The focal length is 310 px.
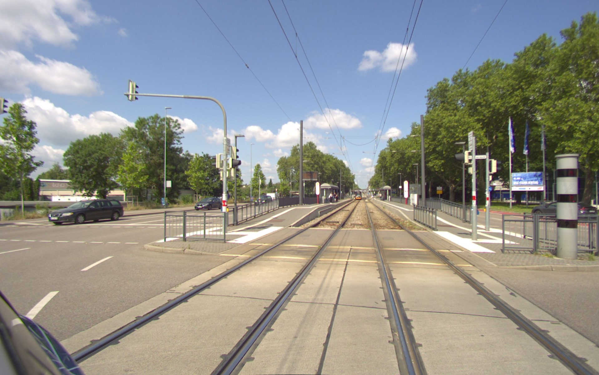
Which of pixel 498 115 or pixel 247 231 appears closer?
pixel 247 231

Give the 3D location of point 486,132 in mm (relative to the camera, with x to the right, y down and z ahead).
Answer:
(28126, -7620, 45770)

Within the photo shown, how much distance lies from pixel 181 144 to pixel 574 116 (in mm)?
60192

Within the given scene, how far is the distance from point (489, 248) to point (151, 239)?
37.1ft

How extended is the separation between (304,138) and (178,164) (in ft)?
127

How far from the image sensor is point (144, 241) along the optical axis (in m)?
11.1

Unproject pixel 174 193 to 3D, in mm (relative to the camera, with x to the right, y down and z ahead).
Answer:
(-22846, 1399, 59069)

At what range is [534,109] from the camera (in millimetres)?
36207

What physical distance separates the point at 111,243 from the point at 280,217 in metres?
9.94

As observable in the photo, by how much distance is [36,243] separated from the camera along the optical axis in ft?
35.6

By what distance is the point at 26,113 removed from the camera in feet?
78.1

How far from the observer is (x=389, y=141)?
227 feet

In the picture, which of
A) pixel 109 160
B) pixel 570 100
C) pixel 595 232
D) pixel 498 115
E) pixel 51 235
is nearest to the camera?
pixel 595 232

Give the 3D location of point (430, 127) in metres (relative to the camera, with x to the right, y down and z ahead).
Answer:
(21.60, -9.11, 49.64)

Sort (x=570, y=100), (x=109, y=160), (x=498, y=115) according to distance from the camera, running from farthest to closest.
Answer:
1. (x=109, y=160)
2. (x=498, y=115)
3. (x=570, y=100)

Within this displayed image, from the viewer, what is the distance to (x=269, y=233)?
1231 cm

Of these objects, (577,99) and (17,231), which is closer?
(17,231)

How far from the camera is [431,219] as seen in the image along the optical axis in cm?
1429

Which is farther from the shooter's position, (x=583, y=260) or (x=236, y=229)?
(x=236, y=229)

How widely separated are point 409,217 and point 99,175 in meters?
58.7

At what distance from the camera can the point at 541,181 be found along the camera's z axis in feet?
118

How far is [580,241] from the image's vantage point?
7.49 m

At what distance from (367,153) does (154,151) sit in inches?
1644
